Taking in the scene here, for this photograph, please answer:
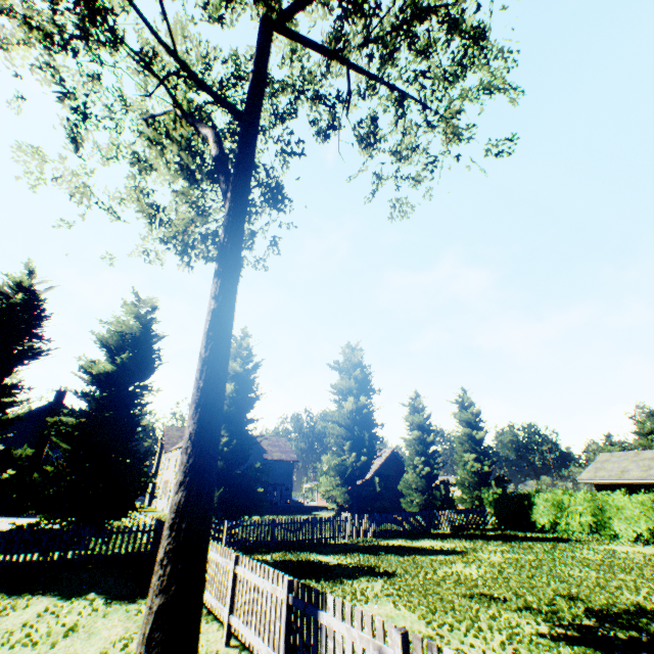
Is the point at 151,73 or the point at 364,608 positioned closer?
the point at 364,608

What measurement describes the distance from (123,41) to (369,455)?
24.5 metres

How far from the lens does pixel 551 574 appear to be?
1160cm

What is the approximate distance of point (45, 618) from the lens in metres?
7.38

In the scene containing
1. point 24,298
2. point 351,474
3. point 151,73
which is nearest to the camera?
point 151,73

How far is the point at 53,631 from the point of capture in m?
6.80

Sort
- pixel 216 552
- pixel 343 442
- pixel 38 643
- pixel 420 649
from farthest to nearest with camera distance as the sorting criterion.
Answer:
pixel 343 442 > pixel 216 552 > pixel 38 643 > pixel 420 649

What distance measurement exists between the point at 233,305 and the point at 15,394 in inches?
620

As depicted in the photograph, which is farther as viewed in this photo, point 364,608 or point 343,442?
point 343,442

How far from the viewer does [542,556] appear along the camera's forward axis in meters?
15.3

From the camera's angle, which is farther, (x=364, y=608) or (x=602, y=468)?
(x=602, y=468)

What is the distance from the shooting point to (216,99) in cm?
776

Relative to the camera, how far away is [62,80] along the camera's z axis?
27.6 ft

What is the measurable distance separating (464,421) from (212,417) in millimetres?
32486

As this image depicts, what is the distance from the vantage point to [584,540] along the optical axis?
2064cm

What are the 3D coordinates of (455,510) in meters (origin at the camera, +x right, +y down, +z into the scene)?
(9.75, 13.94, 24.86)

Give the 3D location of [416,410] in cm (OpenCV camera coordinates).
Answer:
(809, 753, 2958)

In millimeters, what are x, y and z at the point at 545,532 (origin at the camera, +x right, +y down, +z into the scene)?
(15940, 15044, 23891)

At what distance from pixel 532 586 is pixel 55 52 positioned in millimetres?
23690

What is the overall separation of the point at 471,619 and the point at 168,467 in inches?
1796

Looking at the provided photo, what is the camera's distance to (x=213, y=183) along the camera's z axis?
1011cm

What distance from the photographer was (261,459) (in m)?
43.2

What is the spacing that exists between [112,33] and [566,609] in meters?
21.4
